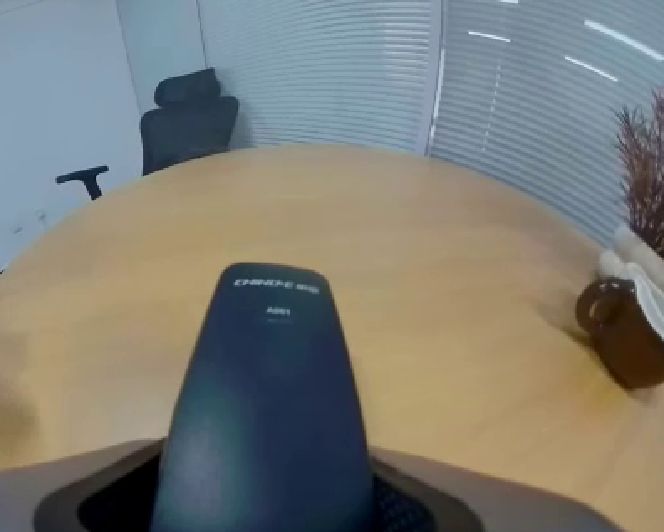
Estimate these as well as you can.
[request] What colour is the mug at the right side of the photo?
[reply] The mug is brown.
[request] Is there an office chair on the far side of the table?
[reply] Yes, there is an office chair on the far side of the table.
[request] Guess how far the spot at (121, 111) is from the lens. Use m. Answer in JSON.
[reply] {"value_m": 1.461}
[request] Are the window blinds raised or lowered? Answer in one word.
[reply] Lowered
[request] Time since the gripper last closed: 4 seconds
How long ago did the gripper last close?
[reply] The gripper last closed 4 seconds ago.
[request] Range to the handset at (267, 408) in m? Answer in JSON.
[reply] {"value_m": 0.066}
